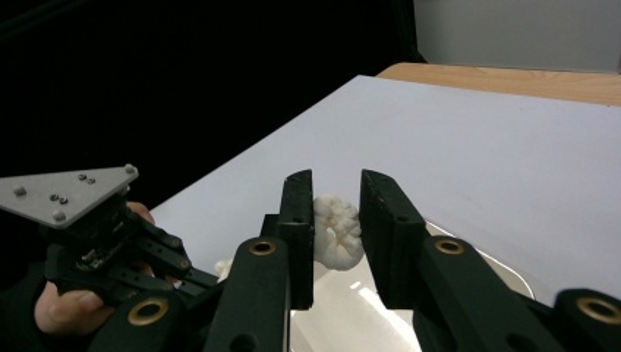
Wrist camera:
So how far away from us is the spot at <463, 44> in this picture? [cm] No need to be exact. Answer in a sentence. That's 115 centimeters.
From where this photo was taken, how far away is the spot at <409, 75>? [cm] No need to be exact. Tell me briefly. Approximately 58 centimeters.
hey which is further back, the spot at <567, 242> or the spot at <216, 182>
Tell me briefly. Looks like the spot at <216, 182>.
